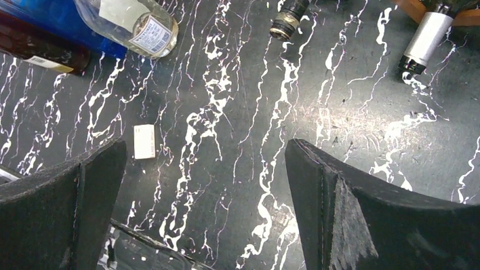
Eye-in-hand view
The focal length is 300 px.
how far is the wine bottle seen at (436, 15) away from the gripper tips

Approx. 13.0 inches.

